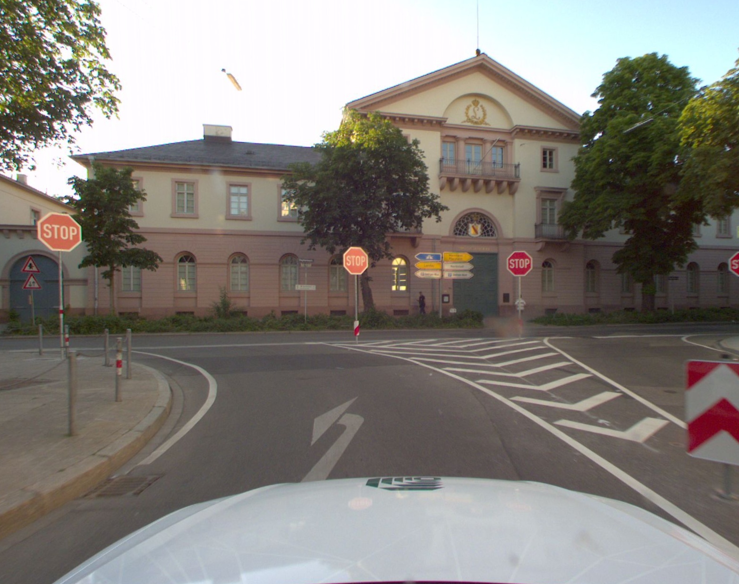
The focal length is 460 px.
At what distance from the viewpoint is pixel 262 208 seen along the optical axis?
1146 inches

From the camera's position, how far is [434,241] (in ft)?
99.6

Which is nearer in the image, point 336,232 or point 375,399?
point 375,399

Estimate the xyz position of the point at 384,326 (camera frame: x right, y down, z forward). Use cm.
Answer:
(82, 179, 2378)

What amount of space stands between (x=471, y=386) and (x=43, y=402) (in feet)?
20.3

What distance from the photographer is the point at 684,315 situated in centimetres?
2799

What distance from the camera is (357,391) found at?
24.9 feet

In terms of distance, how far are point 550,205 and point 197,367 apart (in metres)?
28.5

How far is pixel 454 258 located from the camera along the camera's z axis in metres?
25.3

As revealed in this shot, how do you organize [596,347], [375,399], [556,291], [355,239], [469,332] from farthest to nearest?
[556,291], [355,239], [469,332], [596,347], [375,399]

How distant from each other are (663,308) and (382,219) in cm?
2129

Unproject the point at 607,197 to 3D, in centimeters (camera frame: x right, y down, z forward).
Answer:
(1319, -517, 2468)

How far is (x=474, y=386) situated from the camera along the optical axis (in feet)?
25.2

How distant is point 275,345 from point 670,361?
11008mm

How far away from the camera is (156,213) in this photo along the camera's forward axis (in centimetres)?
2804

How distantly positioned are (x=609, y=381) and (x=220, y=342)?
40.4 ft

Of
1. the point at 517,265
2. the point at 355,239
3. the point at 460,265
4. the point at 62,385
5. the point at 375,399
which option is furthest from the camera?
the point at 460,265

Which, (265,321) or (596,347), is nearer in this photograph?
(596,347)

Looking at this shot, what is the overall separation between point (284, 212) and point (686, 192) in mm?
22385

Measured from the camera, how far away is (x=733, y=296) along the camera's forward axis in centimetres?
3539

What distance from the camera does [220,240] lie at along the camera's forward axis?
93.9 ft

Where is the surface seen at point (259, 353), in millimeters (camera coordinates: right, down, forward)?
(-2978, 1678, 12691)

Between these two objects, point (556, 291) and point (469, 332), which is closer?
point (469, 332)
